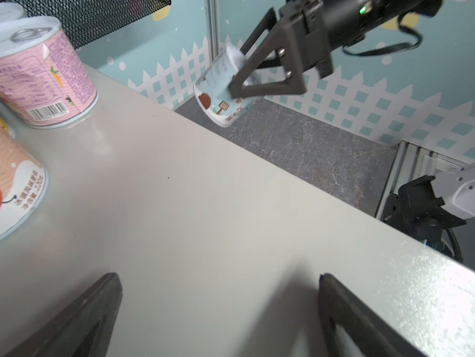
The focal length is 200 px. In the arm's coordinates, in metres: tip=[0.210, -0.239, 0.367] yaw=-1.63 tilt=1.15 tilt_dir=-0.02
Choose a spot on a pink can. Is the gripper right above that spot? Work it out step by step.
Pink can: at (22, 56)
Spot straight below the gripper: (217, 292)
Offset right in the picture ≈ -0.141 m
Offset up in the picture ≈ 0.138 m
Picture right, in the arm's axes = (cos(yaw), sin(yaw)) = (cos(-1.63), sin(-1.63)) = (-0.059, -0.998)
Picture up, in the arm's axes = (-sin(yaw), cos(yaw)) = (0.998, -0.059)
Move = offset right * picture right + offset up * picture up = -0.141 * (-0.059, -0.998) + 0.138 * (0.998, -0.059) = (0.146, 0.133) m
New position = tip + move = (0.210, -0.239) + (0.146, 0.133) = (0.356, -0.106) m
Distance to move = sqrt(0.146^2 + 0.133^2) = 0.197 m
Lined up (within 0.02 m)? 0.197 >= 0.02, so no
